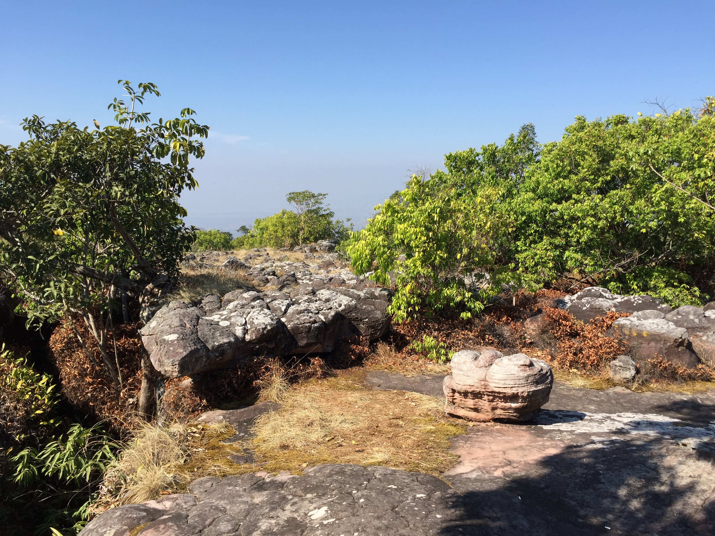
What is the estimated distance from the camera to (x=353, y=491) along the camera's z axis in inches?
172

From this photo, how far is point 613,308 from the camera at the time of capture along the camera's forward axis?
11.9 metres

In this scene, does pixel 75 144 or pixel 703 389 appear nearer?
pixel 75 144

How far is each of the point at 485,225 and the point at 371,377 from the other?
4.68 m

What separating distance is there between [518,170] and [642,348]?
1158 centimetres

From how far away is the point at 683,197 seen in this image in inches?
516

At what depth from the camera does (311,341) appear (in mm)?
9203

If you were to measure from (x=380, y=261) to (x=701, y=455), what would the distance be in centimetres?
680

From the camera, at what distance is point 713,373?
377 inches

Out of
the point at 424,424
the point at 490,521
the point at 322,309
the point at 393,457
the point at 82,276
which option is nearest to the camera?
the point at 490,521

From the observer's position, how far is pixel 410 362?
1008 centimetres

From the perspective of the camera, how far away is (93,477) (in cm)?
659

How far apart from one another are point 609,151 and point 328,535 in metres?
16.2

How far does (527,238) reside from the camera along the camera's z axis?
16.3 m

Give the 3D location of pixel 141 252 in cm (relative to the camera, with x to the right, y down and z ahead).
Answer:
(-470, -34, 956)

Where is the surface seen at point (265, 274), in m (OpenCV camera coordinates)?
(-3.25, 0.21, 15.49)

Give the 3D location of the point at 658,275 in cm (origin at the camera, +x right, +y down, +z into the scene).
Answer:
(983, 23, 1438)

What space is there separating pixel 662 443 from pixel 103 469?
23.8 feet

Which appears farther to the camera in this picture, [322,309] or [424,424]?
[322,309]

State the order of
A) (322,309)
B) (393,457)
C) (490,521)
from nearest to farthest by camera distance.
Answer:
(490,521), (393,457), (322,309)

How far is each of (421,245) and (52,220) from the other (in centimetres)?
704

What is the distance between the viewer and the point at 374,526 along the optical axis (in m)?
3.76

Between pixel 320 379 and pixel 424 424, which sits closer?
pixel 424 424
